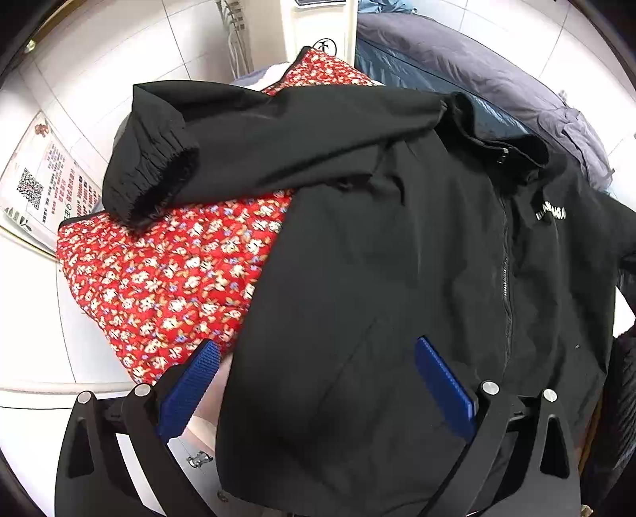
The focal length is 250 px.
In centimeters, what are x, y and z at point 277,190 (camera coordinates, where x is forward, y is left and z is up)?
(23.4, 4.0, 7.8)

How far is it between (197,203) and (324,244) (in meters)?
0.133

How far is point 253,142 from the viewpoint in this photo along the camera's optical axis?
0.210 meters

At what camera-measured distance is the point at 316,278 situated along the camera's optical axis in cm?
21.9

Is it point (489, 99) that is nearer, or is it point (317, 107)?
point (317, 107)

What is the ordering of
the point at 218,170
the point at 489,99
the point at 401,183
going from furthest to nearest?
the point at 489,99
the point at 401,183
the point at 218,170

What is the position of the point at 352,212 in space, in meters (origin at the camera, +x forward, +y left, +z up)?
(0.248, -0.036, 0.058)

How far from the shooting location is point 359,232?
245mm

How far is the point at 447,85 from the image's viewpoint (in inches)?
28.45

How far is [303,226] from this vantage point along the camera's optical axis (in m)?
0.229

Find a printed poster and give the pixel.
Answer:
(43, 186)

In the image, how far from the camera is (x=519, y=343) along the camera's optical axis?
264 millimetres

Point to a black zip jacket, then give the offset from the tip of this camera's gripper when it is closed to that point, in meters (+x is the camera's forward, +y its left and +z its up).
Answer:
[397,246], offset (0.121, -0.086, 0.058)

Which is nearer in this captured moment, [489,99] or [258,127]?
[258,127]

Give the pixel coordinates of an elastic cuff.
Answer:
(147, 179)

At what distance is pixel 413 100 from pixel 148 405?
0.373m

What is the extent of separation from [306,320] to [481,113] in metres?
1.097

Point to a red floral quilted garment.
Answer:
(171, 278)

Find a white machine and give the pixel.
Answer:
(322, 32)

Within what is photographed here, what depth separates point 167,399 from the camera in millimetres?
59

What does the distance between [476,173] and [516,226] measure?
109mm

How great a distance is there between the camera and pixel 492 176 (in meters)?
0.321
